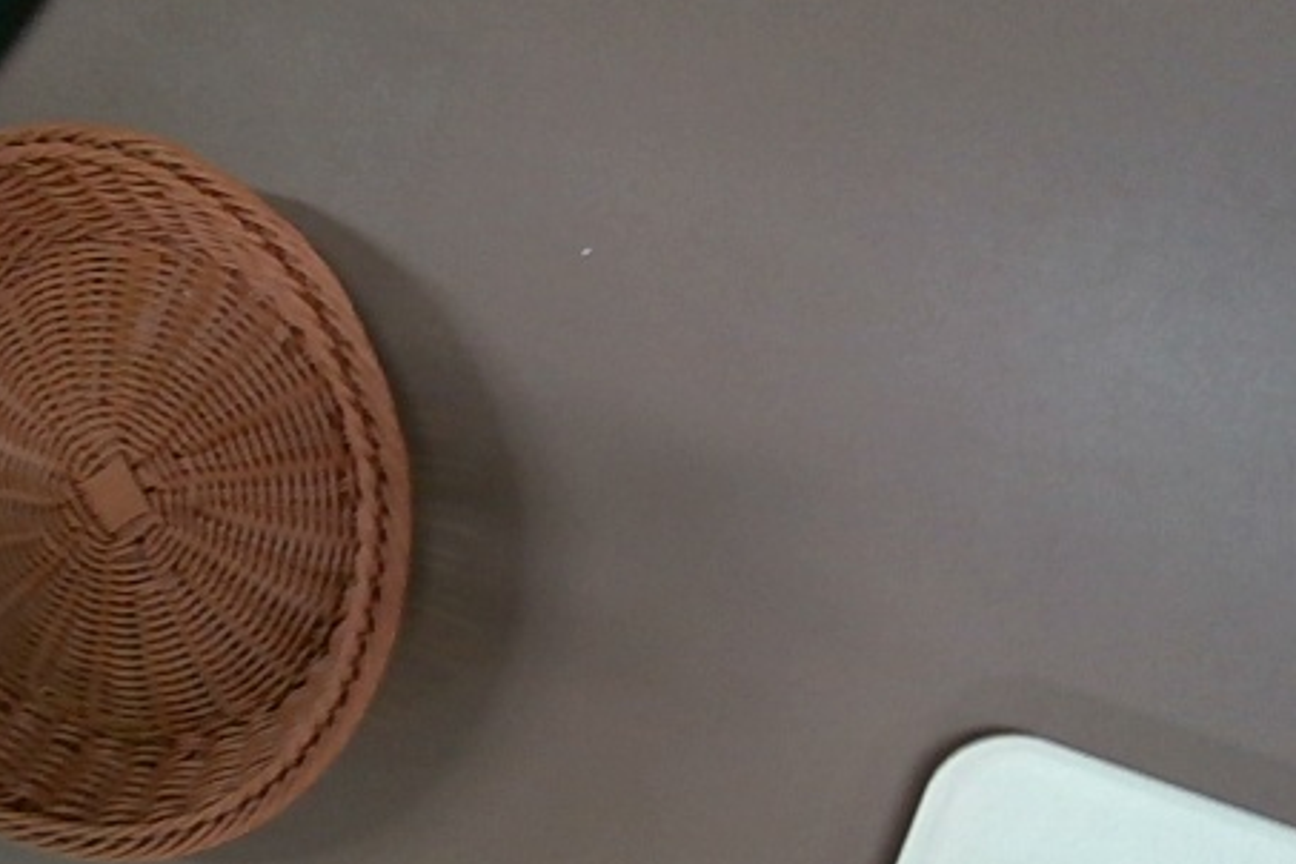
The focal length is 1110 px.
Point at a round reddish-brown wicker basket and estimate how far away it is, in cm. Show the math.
Position in the image: (90, 473)
Endpoints: (87, 130), (87, 853)
Size in pixels = 853 − 130 = 723 px
Actual size ≈ 28.7 cm
Distance from the camera = focal length × actual size / size in pixels = 1110 × 28.7 / 723 = 44.1 cm
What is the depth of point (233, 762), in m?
0.460
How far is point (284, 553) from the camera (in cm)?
46.0
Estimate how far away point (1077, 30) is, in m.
0.383
